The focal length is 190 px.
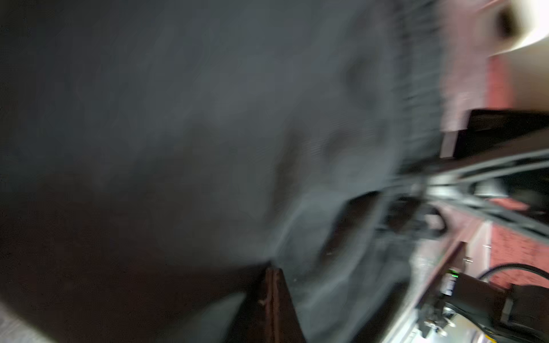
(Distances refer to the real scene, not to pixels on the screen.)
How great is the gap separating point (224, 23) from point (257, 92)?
2.2 cm

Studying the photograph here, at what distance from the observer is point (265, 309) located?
69 millimetres

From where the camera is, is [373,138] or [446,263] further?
[446,263]

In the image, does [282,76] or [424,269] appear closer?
[282,76]

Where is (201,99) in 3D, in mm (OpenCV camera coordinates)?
(-23, -22, 64)

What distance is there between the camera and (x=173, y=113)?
61 millimetres

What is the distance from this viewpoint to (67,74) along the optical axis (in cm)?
5.1

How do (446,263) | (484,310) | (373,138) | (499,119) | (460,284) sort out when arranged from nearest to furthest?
1. (373,138)
2. (499,119)
3. (484,310)
4. (460,284)
5. (446,263)

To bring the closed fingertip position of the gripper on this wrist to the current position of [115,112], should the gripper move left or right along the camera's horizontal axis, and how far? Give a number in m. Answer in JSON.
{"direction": "left", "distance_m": 0.045}

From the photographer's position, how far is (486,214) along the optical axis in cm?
10.8

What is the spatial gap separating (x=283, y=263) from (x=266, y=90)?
8.1 cm

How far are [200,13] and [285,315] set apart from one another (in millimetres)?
95

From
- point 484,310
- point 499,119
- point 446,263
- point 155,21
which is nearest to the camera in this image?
point 155,21

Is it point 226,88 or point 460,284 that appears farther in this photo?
point 460,284

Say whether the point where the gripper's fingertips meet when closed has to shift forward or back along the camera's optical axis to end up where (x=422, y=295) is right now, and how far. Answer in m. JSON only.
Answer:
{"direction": "forward", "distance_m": 0.230}

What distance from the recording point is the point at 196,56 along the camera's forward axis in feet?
0.199

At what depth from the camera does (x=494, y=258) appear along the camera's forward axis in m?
0.540

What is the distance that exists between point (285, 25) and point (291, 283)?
115 millimetres

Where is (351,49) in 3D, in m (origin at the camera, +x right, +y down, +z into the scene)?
(0.036, -0.051, 0.087)

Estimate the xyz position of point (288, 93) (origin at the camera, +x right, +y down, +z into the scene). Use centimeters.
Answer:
(0.6, -2.9, 7.7)

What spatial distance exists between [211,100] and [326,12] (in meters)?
0.058

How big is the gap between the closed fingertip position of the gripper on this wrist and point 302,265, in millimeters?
24

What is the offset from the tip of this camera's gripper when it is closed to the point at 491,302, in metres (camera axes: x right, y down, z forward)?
(0.330, 0.134, 0.195)

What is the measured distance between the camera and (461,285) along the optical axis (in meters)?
0.320

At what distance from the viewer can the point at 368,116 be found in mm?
96

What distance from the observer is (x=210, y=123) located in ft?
0.219
